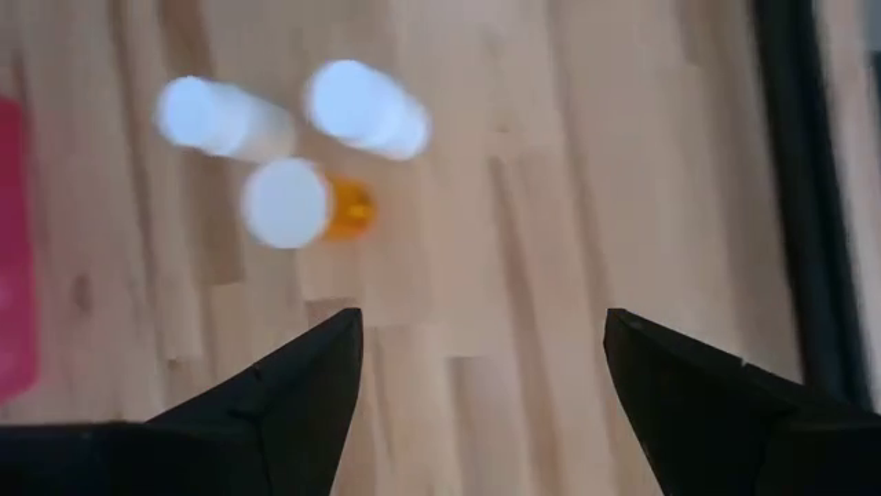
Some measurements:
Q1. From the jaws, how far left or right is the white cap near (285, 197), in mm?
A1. 90 mm left

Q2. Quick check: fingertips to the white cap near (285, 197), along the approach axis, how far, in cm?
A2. approximately 11.8 cm

